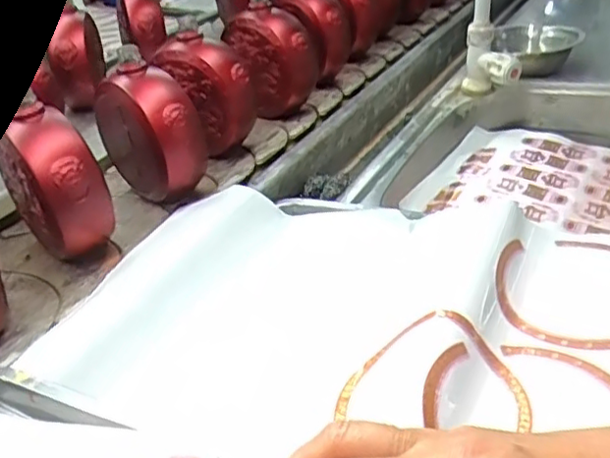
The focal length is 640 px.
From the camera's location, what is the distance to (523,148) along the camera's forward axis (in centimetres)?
89.2

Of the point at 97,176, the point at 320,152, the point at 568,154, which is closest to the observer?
the point at 97,176

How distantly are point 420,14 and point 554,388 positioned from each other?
1006mm

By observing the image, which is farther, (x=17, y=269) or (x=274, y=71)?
(x=274, y=71)

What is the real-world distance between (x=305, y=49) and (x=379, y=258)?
35.0cm

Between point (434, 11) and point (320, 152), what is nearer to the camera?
point (320, 152)

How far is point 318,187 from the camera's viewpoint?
0.746 metres

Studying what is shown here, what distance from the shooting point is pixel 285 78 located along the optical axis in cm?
84.9

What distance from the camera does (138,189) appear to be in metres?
0.717

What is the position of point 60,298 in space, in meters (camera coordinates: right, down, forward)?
(-0.217, 0.061, 0.570)

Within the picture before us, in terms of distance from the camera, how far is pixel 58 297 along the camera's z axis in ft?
1.878

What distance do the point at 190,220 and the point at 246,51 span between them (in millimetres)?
323

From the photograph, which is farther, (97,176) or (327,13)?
(327,13)

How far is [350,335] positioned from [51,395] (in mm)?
264

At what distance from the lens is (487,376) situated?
44.7 cm

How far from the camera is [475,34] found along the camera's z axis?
0.918m

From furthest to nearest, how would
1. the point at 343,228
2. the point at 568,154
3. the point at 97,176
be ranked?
the point at 568,154, the point at 343,228, the point at 97,176

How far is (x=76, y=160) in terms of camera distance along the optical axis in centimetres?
55.2

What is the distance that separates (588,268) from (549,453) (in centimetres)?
38.0

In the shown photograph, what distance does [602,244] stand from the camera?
559 millimetres

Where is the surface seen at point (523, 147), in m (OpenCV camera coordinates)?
(0.302, -0.112, 0.892)

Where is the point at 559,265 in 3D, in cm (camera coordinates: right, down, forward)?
(21.5, 3.1, 54.5)

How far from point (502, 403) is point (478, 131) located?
0.574 meters
